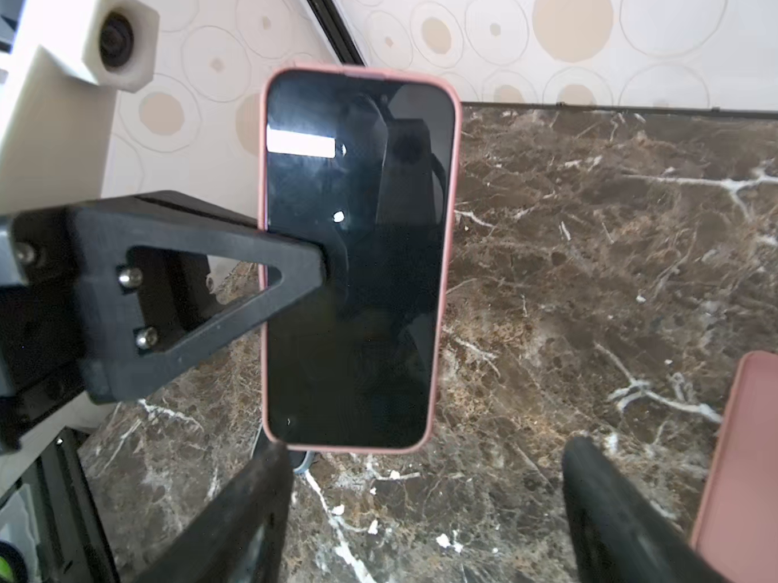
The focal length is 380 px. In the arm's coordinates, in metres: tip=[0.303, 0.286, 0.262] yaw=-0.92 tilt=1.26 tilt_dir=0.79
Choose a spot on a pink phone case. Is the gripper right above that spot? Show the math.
Pink phone case: at (356, 71)
Spot straight below the gripper: (560, 568)
Offset right in the picture ≈ -0.006 m
Offset up in the picture ≈ 0.109 m
Picture right, in the arm's axes = (cos(yaw), sin(yaw)) = (cos(-0.92), sin(-0.92)) = (0.606, -0.796)
Picture up, in the arm's axes = (-sin(yaw), cos(yaw)) = (0.796, 0.606)
Move = offset right × picture right + offset up × picture up = -0.006 × (0.606, -0.796) + 0.109 × (0.796, 0.606) = (0.083, 0.071) m
Goal = tip + move = (0.303, 0.286) + (0.083, 0.071) = (0.386, 0.357) m
Length of the move = √(0.083² + 0.071²) = 0.109 m
Lined up (within 0.02 m)? 0.109 ≥ 0.02, so no
